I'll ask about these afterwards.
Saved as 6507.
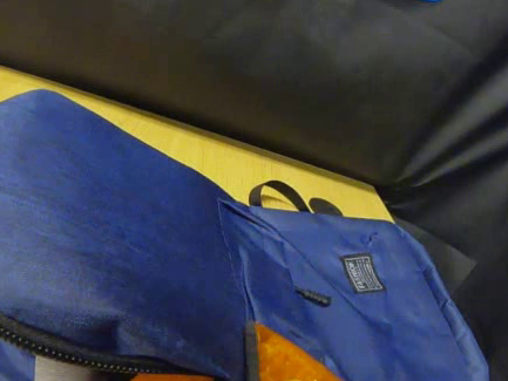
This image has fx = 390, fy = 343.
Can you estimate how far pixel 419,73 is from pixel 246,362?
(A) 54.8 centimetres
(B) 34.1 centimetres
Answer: A
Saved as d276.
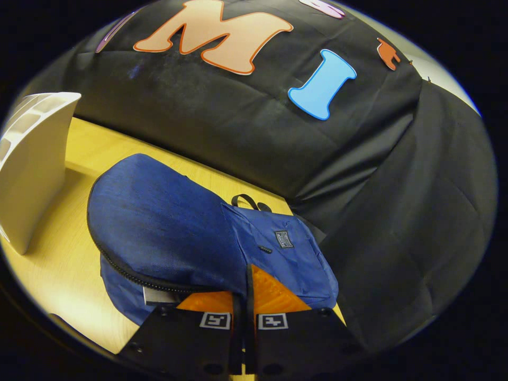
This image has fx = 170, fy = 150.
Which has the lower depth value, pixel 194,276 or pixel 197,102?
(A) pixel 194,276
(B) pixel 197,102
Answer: A
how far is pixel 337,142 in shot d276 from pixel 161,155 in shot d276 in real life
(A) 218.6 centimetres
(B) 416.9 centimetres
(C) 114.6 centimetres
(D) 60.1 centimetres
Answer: D
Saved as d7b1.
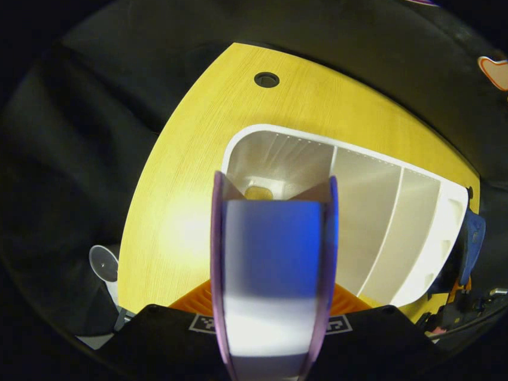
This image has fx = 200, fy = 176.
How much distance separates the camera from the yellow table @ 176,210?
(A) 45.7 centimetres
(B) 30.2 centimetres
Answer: B
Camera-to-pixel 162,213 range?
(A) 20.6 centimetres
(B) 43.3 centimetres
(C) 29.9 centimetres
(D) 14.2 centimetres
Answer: C
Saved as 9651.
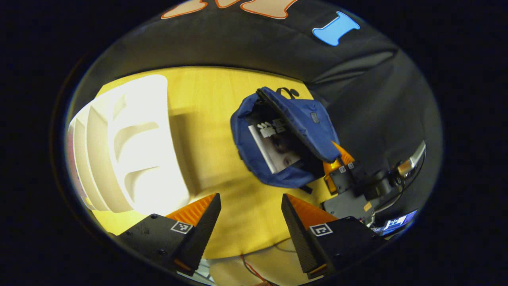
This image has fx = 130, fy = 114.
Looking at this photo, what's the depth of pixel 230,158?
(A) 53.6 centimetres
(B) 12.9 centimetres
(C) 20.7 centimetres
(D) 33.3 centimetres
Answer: D
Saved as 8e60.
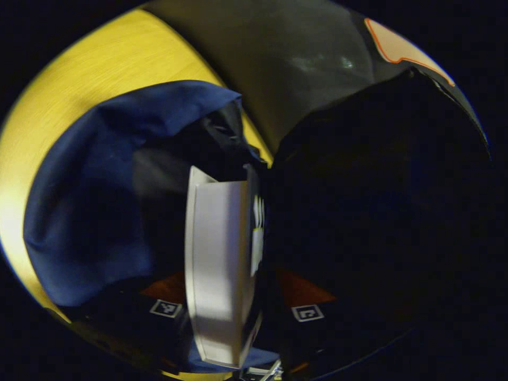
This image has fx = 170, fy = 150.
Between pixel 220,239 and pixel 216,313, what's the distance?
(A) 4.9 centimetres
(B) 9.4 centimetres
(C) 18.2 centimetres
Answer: A
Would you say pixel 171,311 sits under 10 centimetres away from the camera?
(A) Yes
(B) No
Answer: A
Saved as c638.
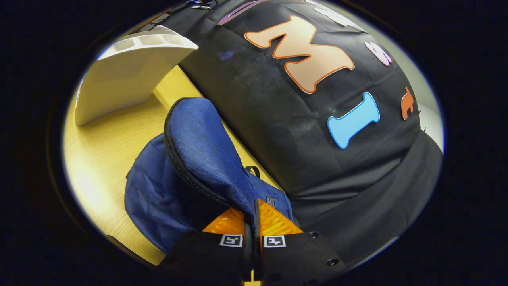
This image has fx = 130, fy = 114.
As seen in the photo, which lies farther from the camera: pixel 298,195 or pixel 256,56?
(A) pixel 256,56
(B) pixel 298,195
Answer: B
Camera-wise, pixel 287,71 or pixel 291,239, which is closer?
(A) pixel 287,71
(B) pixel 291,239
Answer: B
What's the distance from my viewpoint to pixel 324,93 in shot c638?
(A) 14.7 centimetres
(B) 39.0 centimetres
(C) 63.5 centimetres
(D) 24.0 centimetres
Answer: B
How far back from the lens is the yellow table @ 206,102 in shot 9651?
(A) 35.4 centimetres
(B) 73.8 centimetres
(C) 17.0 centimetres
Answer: A
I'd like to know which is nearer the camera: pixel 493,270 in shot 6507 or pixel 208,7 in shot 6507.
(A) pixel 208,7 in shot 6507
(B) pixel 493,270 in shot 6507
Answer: A
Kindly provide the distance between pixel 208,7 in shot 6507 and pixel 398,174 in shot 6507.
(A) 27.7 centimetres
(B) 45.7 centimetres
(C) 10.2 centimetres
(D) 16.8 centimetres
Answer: B
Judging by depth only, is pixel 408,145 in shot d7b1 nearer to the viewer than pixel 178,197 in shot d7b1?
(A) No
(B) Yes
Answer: A
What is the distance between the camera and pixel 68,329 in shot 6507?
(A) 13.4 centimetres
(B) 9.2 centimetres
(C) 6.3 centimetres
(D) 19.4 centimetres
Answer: B
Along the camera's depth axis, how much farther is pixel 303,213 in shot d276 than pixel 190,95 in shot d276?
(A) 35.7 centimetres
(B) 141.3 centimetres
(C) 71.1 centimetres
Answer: A
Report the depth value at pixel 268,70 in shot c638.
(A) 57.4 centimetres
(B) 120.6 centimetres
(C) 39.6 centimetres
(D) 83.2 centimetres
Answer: C
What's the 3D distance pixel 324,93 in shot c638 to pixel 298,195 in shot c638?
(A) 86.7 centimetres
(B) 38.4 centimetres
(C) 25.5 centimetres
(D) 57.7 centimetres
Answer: D
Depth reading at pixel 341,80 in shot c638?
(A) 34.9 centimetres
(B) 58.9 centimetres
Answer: A
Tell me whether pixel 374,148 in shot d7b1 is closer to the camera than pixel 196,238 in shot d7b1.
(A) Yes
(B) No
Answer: B
